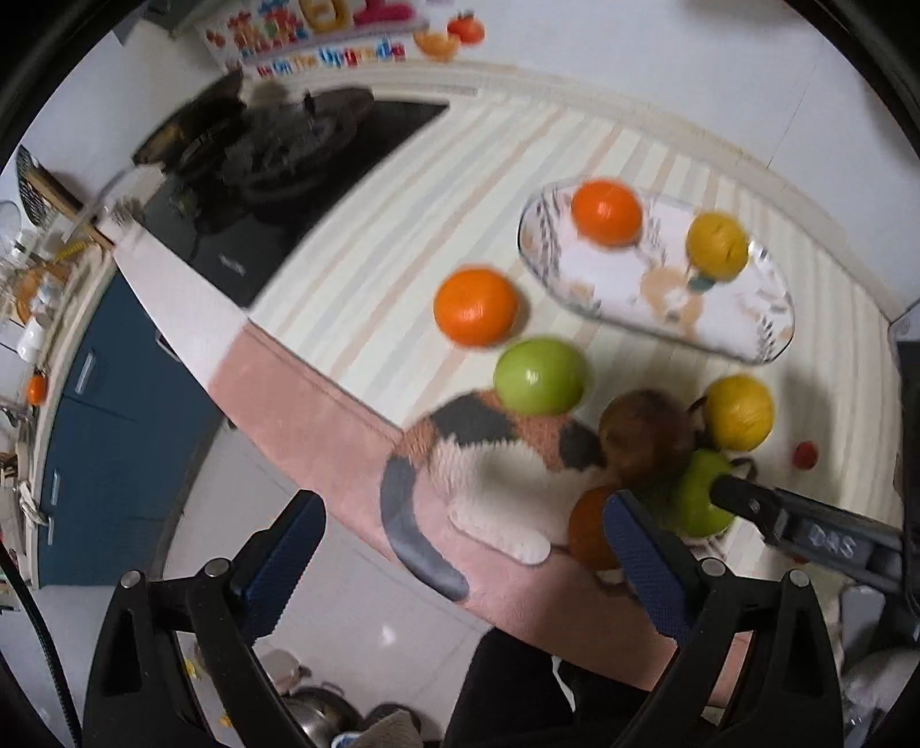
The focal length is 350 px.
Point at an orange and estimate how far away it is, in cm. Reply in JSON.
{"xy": [476, 308], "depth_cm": 23.8}
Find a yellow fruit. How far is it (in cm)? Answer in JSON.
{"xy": [717, 247], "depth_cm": 21.9}
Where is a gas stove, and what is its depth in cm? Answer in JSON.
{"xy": [276, 156], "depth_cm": 38.6}
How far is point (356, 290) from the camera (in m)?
0.313
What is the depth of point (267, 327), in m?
0.317
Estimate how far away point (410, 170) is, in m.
0.356
